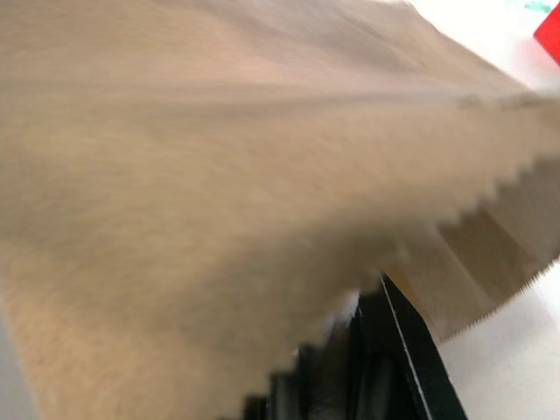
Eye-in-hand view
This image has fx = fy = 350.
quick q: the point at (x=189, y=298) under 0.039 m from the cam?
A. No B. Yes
A
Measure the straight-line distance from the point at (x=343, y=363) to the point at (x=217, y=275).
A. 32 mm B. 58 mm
A
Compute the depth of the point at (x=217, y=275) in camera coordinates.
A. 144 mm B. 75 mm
B
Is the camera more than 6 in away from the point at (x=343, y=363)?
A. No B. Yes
A
